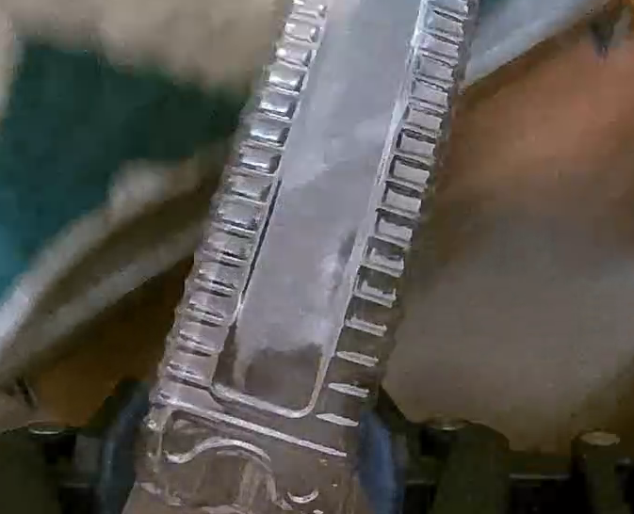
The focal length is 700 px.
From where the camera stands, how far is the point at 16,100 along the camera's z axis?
0.164 metres

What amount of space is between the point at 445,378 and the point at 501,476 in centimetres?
34.1

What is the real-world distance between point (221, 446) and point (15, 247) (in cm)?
12.0

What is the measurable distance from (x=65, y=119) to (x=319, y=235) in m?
0.086

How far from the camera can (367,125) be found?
0.141 meters

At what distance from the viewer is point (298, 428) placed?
0.132 meters

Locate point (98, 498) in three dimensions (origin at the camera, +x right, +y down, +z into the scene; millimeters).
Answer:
(-32, 37, 98)

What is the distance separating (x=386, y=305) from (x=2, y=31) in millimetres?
106

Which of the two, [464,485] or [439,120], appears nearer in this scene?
[464,485]

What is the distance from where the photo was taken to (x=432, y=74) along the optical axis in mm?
143

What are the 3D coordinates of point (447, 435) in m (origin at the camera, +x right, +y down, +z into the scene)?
(0.021, 0.029, 0.111)

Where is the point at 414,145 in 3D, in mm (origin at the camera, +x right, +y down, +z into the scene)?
(20, -22, 141)

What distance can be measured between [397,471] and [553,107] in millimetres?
444

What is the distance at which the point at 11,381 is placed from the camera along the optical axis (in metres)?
0.343

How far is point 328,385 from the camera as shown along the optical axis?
0.439 ft

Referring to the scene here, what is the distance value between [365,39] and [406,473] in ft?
0.289

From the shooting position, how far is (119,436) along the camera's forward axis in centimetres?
11.3

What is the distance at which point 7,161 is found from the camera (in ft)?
0.585

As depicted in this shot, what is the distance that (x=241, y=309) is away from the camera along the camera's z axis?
0.445 ft
